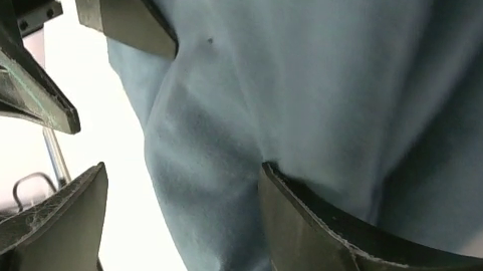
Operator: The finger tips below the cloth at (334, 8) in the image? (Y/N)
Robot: Y.
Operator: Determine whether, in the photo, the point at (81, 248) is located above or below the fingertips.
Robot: In the photo, the point at (81, 248) is below the fingertips.
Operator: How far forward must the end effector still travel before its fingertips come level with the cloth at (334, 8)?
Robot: 0.5 cm ahead.
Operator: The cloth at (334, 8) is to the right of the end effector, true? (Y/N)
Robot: Y
